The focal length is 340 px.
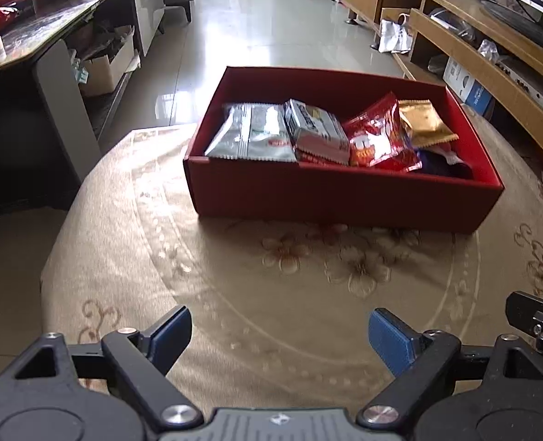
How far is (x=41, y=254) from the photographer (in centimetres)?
52.2

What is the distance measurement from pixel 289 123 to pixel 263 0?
1.918m

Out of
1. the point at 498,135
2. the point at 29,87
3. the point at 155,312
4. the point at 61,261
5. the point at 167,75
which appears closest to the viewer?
the point at 155,312

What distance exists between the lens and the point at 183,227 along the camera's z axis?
0.999ft

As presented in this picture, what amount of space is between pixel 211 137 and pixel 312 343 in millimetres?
204

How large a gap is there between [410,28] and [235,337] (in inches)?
44.42

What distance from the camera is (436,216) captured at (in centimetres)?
28.5

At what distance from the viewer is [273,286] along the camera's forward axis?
269 millimetres

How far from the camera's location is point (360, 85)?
1.229ft

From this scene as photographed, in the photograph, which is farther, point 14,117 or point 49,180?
point 49,180

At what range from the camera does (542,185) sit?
0.352m

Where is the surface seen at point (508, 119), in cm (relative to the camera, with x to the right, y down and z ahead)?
(58.0, -25.6, 67.3)

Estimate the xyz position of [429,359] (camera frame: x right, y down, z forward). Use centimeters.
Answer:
(4.2, 3.7, 7.9)

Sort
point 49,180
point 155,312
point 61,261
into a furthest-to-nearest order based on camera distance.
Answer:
point 49,180, point 61,261, point 155,312

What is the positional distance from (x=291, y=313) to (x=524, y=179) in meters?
0.354

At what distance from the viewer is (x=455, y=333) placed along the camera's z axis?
241 millimetres

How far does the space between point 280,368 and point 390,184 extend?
6.45 inches

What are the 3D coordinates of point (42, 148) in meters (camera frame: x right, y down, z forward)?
(-0.346, -0.111, 0.428)

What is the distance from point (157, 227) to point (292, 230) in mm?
123

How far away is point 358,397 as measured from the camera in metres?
0.214

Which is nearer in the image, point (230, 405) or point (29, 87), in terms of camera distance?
point (230, 405)

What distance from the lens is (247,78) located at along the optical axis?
14.94 inches

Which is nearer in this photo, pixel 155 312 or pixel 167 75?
pixel 155 312
